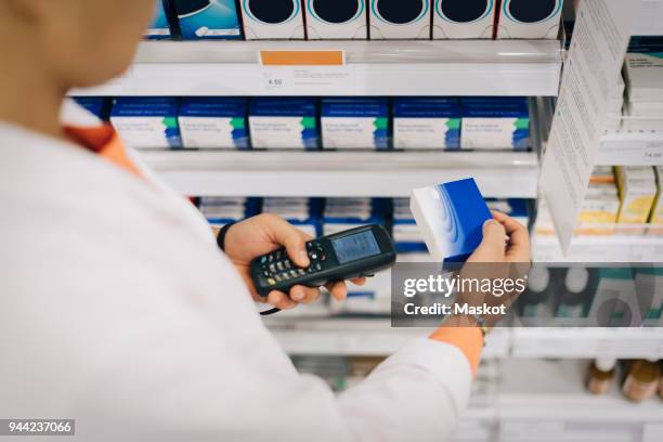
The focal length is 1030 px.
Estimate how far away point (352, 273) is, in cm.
121.6
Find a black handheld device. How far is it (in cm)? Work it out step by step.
Pixel: (326, 260)
Edge pixels: (251, 278), (392, 244)
Apparent size = sqrt((392 - 251)^2 + (278 - 244)^2) = 145 px
Actual size: about 17.1 cm
Depth = focal length * actual size / apparent size = 1030 * 17.1 / 145 = 121.5 cm
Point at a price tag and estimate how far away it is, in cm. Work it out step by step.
Pixel: (306, 73)
Edge pixels: (262, 70), (353, 75)
Apparent size = sqrt((353 - 262)^2 + (75 - 70)^2) = 91 px
Actual size: about 10.4 cm
Depth = focal length * actual size / apparent size = 1030 * 10.4 / 91 = 117.7 cm
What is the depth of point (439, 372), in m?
0.994
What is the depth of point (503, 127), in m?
1.267
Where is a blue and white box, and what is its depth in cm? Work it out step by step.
Pixel: (451, 219)
Edge pixels: (444, 183), (458, 261)
Apparent size = sqrt((458 - 444)^2 + (261 - 183)^2) = 79 px
Actual size: about 9.3 cm
Depth = focal length * actual size / apparent size = 1030 * 9.3 / 79 = 121.3 cm
